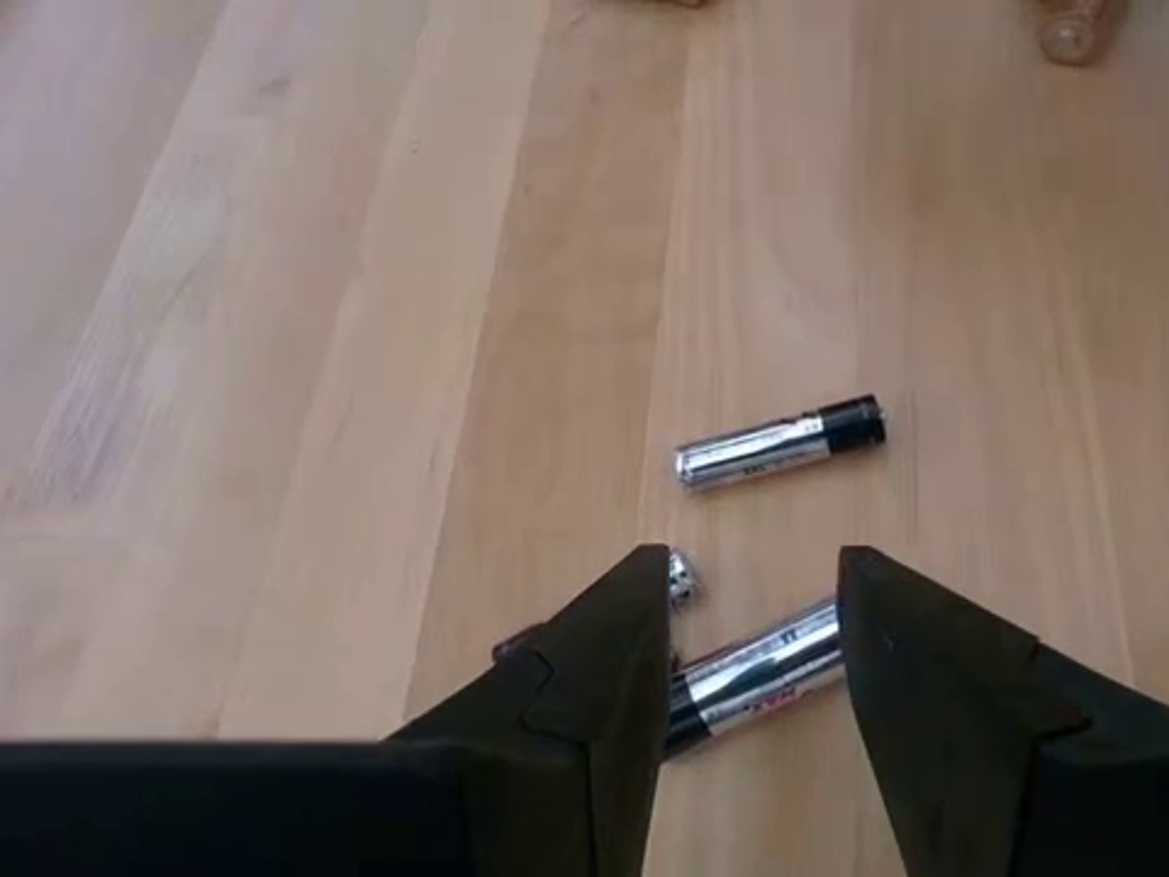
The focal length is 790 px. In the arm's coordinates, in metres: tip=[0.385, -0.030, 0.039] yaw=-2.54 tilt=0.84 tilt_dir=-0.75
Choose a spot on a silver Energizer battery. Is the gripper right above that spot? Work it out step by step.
Silver Energizer battery: at (800, 439)
Going straight down, the gripper lands at: (803, 644)
Gap right in the picture ≈ 0.002 m
Gap up in the picture ≈ 0.040 m
Picture right, in the arm's axes = (cos(yaw), sin(yaw)) = (cos(-2.54), sin(-2.54)) = (-0.824, -0.566)
Picture up, in the arm's axes = (-sin(yaw), cos(yaw)) = (0.566, -0.824)
Move = gap right × picture right + gap up × picture up = 0.002 × (-0.824, -0.566) + 0.040 × (0.566, -0.824) = (0.021, -0.034) m
New position = tip + move = (0.385, -0.030) + (0.021, -0.034) = (0.406, -0.064) m
Length of the move = √(0.021² + (-0.034)²) = 0.040 m
Lined up (within 0.02 m)? 0.040 ≥ 0.02, so no
